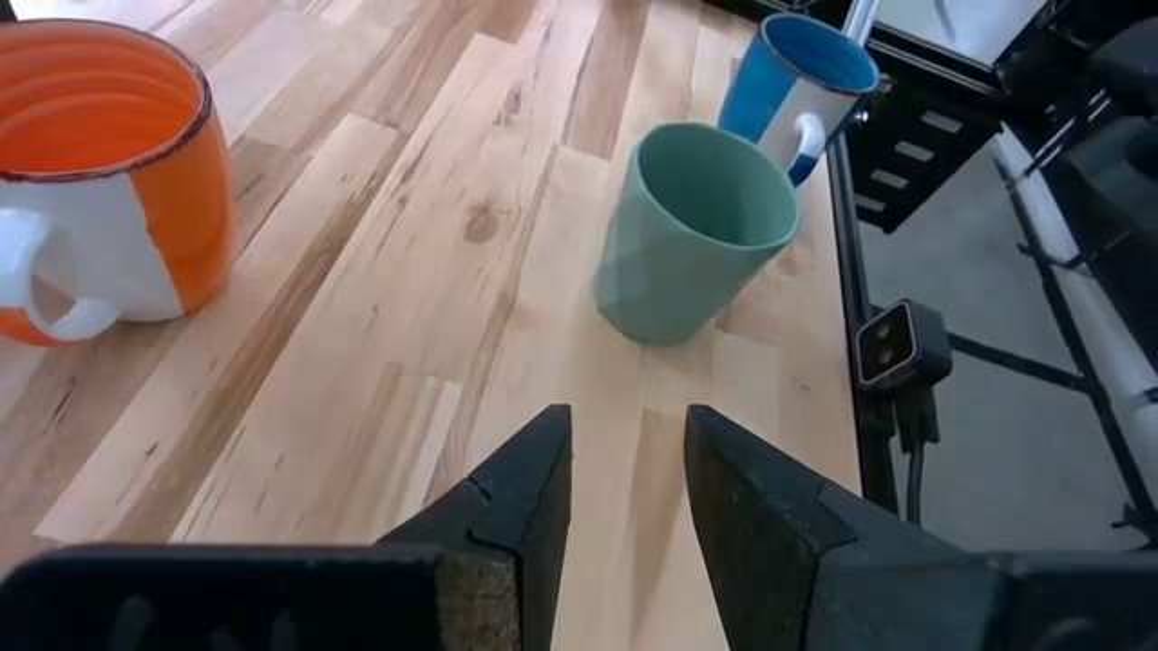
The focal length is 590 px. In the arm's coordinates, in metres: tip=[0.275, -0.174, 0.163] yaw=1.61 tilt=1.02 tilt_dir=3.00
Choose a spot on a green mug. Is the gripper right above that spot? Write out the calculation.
Green mug: at (737, 208)
Spot straight below the gripper: (489, 615)
Offset right in the picture ≈ 0.106 m
Offset up in the picture ≈ 0.198 m
Picture right, in the arm's axes = (cos(yaw), sin(yaw)) = (cos(1.61), sin(1.61)) = (-0.039, 0.999)
Picture up, in the arm's axes = (-sin(yaw), cos(yaw)) = (-0.999, -0.039)
Move = offset right · picture right + offset up · picture up = 0.106 · (-0.039, 0.999) + 0.198 · (-0.999, -0.039) = (-0.202, 0.098) m
New position = tip + move = (0.275, -0.174) + (-0.202, 0.098) = (0.073, -0.076) m
Distance to move = √((-0.202)² + 0.098²) = 0.225 m
Lined up (within 0.02 m)? 0.225 ≥ 0.02, so no
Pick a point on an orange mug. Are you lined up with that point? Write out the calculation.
Orange mug: at (134, 214)
Spot straight below the gripper: (489, 615)
Offset right in the picture ≈ -0.153 m
Offset up in the picture ≈ 0.108 m
Picture right, in the arm's axes = (cos(yaw), sin(yaw)) = (cos(1.61), sin(1.61)) = (-0.039, 0.999)
Picture up, in the arm's axes = (-sin(yaw), cos(yaw)) = (-0.999, -0.039)
Move = offset right · picture right + offset up · picture up = -0.153 · (-0.039, 0.999) + 0.108 · (-0.999, -0.039) = (-0.102, -0.157) m
New position = tip + move = (0.275, -0.174) + (-0.102, -0.157) = (0.173, -0.331) m
Distance to move = √((-0.102)² + (-0.157)²) = 0.187 m
Lined up (within 0.02 m)? 0.187 ≥ 0.02, so no
